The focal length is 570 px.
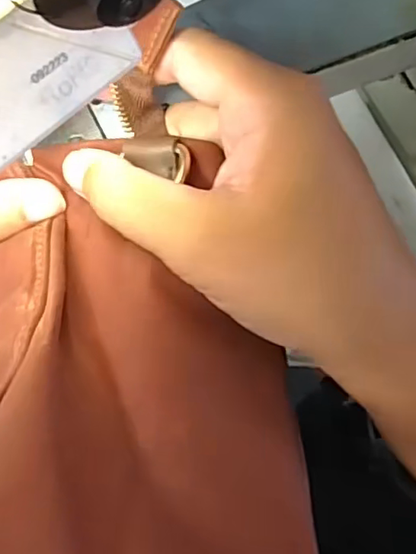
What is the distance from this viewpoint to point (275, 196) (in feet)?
0.560

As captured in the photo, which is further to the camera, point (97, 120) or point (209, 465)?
point (97, 120)

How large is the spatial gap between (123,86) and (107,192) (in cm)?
4.1

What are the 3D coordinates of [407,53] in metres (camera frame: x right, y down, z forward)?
(0.092, -0.103, 0.257)

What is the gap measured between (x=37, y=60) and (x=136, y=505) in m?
0.127

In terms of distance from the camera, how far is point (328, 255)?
17.0 cm

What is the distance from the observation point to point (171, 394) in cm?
19.4

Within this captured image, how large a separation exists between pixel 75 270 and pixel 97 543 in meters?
0.090

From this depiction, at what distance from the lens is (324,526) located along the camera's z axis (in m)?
0.475

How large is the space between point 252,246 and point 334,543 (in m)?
0.373

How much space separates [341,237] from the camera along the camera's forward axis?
17.2 centimetres

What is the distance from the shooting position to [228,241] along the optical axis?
0.173 meters

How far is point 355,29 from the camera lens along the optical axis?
0.797 feet

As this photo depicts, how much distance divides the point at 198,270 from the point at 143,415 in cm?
5.1

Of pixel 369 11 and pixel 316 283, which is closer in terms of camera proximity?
pixel 316 283

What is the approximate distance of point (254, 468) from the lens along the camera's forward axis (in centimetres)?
19.3

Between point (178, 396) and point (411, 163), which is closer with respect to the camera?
point (178, 396)

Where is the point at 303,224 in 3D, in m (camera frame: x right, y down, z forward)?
(0.028, -0.016, 0.170)

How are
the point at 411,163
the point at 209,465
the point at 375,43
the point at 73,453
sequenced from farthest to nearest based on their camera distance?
the point at 411,163
the point at 375,43
the point at 209,465
the point at 73,453

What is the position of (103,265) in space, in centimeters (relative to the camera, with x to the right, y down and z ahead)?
(-3.8, -0.4, 20.5)

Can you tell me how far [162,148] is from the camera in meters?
0.204

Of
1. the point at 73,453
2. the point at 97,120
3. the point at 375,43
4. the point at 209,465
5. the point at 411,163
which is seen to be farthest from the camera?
the point at 411,163

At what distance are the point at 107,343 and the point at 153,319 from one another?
0.018 metres
